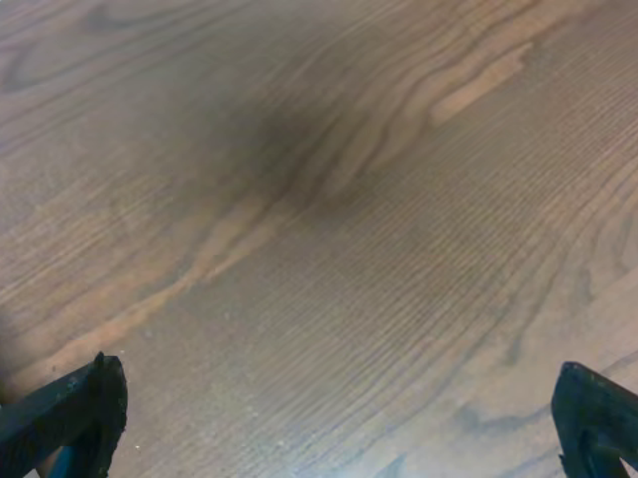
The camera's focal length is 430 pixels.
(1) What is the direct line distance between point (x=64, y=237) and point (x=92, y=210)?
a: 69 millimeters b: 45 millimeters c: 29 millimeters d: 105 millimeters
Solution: c
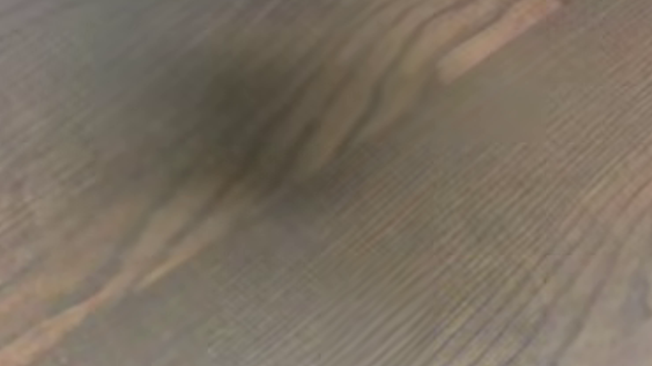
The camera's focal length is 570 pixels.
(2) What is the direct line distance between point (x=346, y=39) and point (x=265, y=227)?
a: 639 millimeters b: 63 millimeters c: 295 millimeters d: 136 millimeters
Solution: d
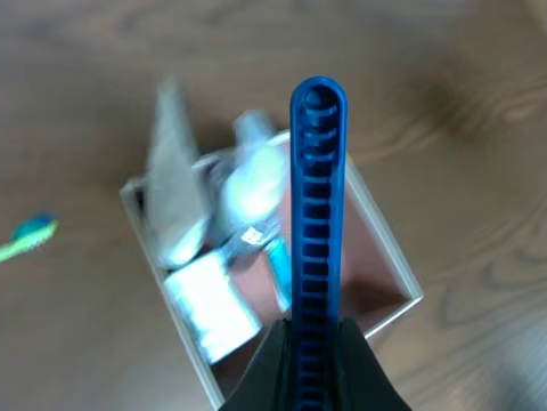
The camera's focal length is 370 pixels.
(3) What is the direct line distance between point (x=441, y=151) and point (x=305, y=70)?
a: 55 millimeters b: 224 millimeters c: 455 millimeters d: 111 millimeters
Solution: b
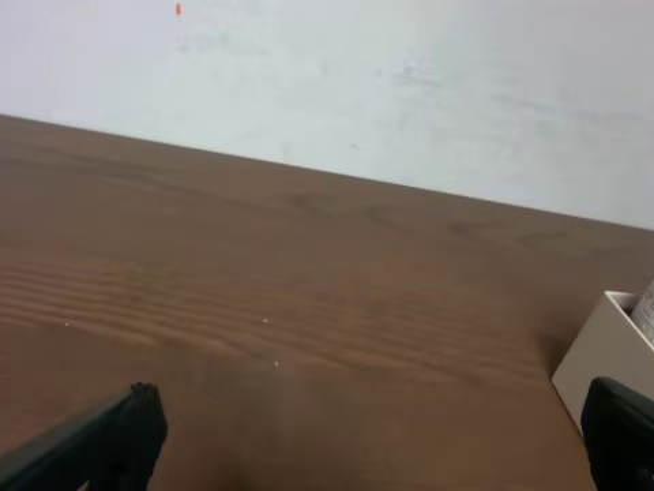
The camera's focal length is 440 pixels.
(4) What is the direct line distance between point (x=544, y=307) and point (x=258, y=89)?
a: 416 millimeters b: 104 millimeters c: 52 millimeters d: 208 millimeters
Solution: a
